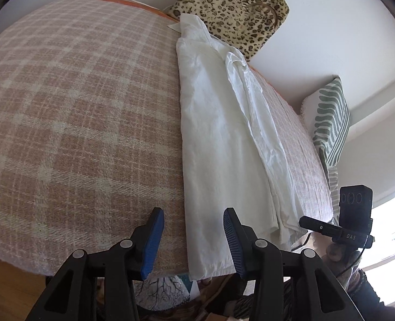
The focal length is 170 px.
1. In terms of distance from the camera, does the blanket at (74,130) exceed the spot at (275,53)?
nope
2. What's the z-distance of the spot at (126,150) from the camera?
about 137 millimetres
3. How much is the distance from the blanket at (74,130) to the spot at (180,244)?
about 136 millimetres
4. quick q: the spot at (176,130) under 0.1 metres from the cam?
nope
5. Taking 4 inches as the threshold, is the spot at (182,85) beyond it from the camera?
yep
